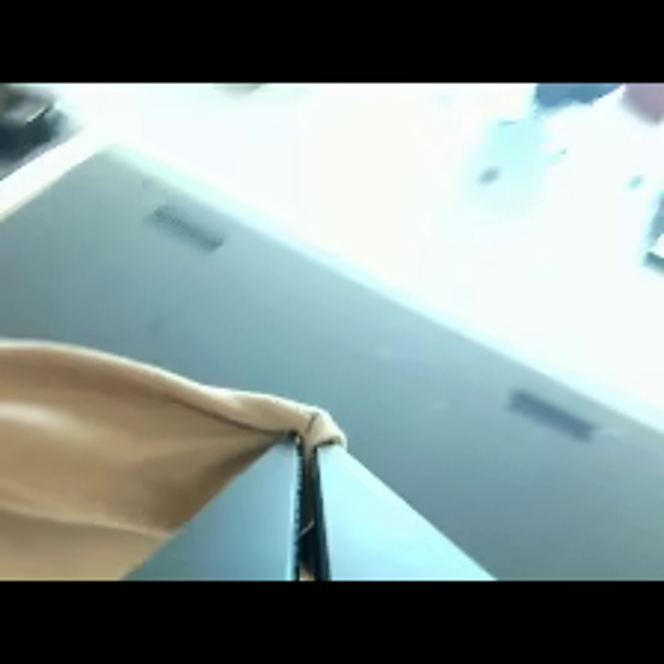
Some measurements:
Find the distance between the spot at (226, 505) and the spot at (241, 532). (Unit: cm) The straight-line distance between the spot at (226, 505) and the spot at (241, 532) is 1.0 centimetres.
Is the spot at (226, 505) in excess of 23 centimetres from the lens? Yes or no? No.
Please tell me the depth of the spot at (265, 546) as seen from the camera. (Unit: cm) The distance between the lens and the spot at (265, 546) is 10.8 centimetres.
